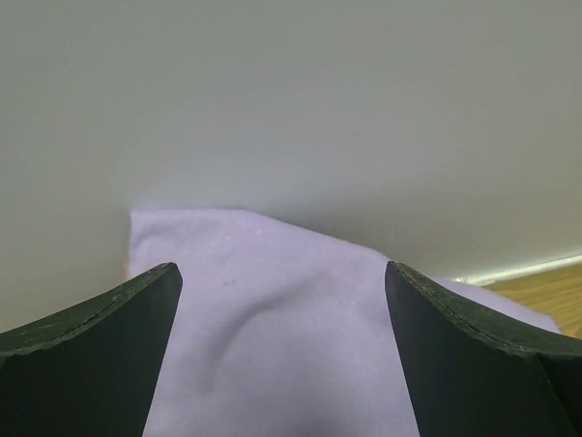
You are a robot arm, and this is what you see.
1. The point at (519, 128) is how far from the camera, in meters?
0.201 meters
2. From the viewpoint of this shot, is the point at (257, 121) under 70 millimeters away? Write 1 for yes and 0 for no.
0
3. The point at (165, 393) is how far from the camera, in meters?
0.219 meters
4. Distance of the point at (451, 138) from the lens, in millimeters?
198 millimeters
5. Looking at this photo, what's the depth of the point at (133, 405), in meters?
0.109 meters
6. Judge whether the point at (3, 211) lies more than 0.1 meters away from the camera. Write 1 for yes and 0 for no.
1
